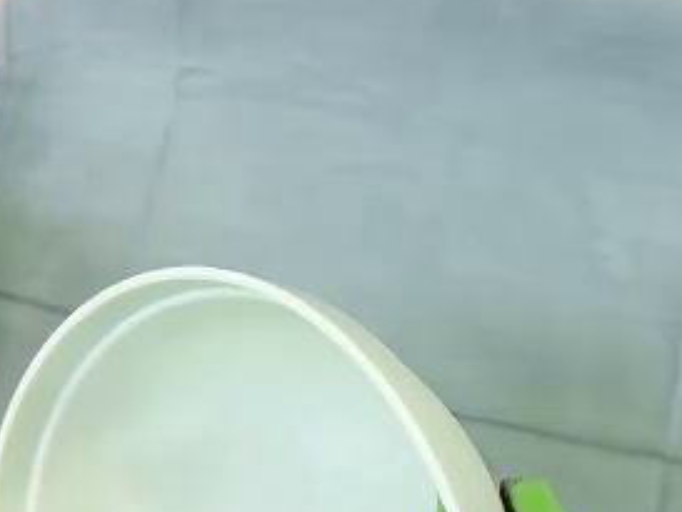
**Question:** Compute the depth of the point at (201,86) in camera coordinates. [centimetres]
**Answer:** 35.9

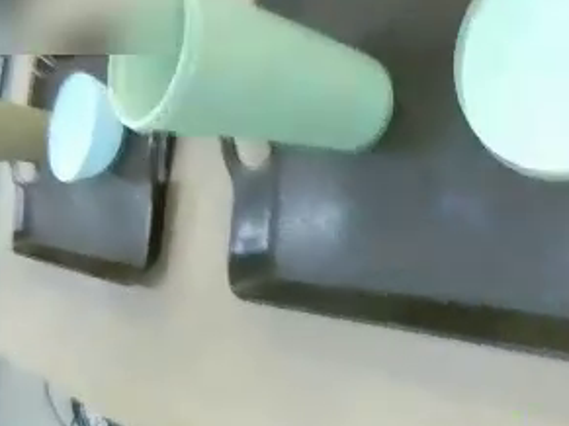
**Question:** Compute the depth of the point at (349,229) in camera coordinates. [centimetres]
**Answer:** 46.9

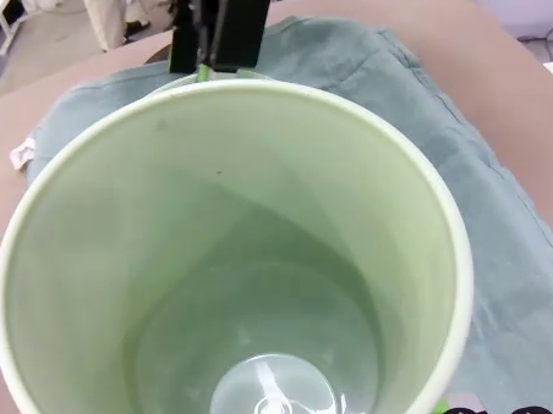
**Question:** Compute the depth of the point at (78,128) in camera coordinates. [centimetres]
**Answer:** 34.7

